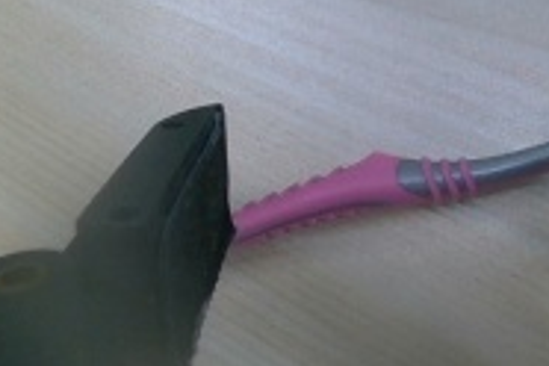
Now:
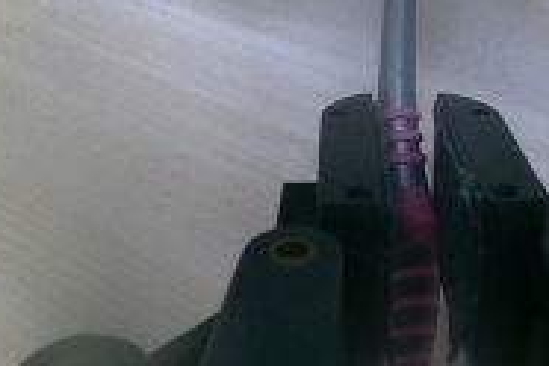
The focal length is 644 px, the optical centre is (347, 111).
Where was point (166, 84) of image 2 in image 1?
[205, 25]
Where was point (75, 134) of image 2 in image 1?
[117, 71]
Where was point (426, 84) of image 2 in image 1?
[454, 28]
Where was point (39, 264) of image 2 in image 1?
[77, 191]
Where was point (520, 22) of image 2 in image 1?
out of view
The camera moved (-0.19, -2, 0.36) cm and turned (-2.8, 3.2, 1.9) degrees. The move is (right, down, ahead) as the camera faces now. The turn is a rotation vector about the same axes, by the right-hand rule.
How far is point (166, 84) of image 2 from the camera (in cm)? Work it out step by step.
Match in image 1: (205, 25)
Lens distortion: small
With the camera's turn undone = (205, 25) rotated by (2.8, -3.2, -1.9) degrees = (162, -3)
Disparity in y = -3 − 84 = -87 px
Pixels from centre = -3 − 111 = -114 px
Depth = (focal length × move down − pixels from centre × move ahead) ÷ disparity = (644 × (-2) − (-114) × 0.36) ÷ (-87) = (-1288 − (-41.04)) ÷ (-87) = -1246.96 ÷ (-87) = 14.3 cm
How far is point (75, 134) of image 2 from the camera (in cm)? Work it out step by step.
Match in image 1: (117, 71)
Lens distortion: small
With the camera's turn undone = (117, 71) rotated by (2.8, -3.2, -1.9) degrees = (73, 47)
Disparity in y = 47 − 134 = -87 px
Pixels from centre = 47 − 111 = -64 px
Depth = (focal length × move down − pixels from centre × move ahead) ÷ disparity = (644 × (-2) − (-64) × 0.36) ÷ (-87) = (-1288 − (-23.04)) ÷ (-87) = -1264.96 ÷ (-87) = 14.5 cm
